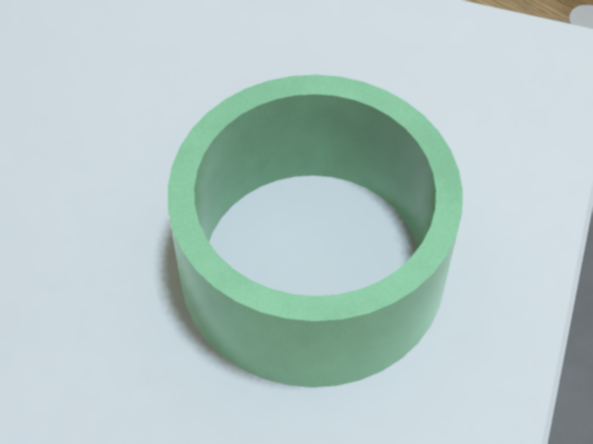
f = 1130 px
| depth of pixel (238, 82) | 438 mm |
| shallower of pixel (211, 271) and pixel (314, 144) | Pixel (211, 271) |
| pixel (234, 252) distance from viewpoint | 397 mm |
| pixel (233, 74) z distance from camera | 440 mm |
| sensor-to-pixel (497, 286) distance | 390 mm |
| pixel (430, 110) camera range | 431 mm |
